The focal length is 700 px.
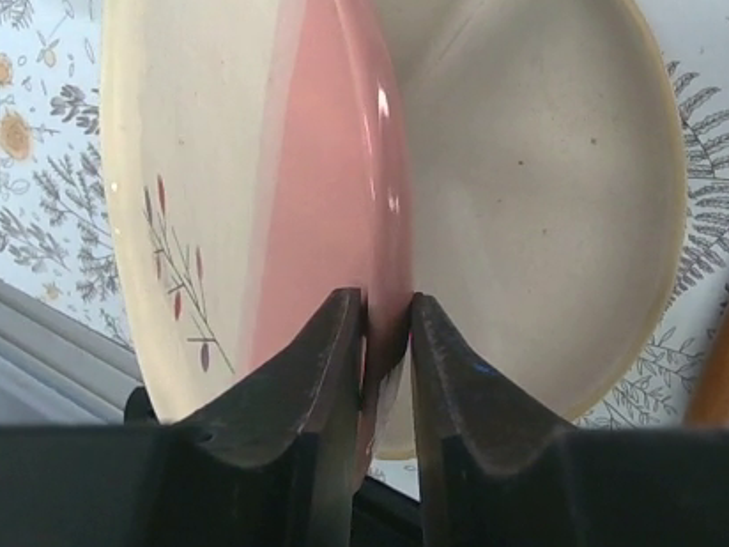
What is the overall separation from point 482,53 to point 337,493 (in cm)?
15.6

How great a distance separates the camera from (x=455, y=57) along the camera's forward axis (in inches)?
8.20

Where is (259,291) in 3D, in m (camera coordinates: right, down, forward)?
(-0.028, 0.005, 0.190)

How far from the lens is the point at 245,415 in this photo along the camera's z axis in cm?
8.3

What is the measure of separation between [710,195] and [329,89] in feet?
0.471

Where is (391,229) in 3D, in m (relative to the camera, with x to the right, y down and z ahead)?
(0.005, -0.009, 0.137)

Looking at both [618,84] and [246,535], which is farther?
[618,84]

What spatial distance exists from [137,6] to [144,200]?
67 mm

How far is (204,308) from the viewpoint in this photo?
0.224 meters

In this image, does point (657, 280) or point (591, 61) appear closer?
point (591, 61)

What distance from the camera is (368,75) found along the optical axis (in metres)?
0.131

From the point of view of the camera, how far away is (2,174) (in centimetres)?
43.3

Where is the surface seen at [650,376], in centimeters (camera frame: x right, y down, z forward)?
(10.4, 3.7, 25.0)

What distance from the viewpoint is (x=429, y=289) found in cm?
24.4

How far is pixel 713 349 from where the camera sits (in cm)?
21.9

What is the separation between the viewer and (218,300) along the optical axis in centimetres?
21.4

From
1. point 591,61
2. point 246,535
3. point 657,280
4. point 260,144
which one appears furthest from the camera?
point 657,280

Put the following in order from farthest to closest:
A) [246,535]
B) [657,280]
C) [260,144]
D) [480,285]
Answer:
1. [480,285]
2. [657,280]
3. [260,144]
4. [246,535]

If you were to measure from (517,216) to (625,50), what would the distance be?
0.212 feet

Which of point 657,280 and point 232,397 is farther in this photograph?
point 657,280

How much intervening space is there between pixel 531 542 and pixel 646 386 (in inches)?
9.14

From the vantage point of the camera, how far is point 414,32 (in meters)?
0.210

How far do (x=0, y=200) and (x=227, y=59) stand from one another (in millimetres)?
325
